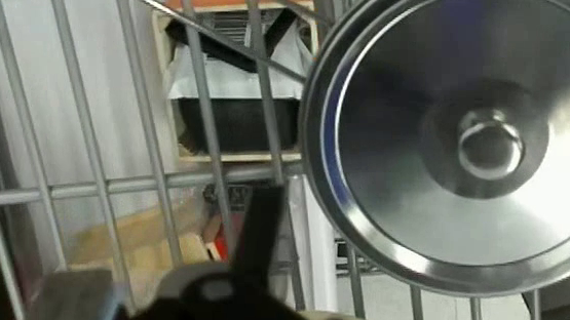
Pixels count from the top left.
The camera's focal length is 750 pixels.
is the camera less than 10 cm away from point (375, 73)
No
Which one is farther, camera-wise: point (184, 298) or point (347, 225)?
point (347, 225)
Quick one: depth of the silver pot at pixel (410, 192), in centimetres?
20.6
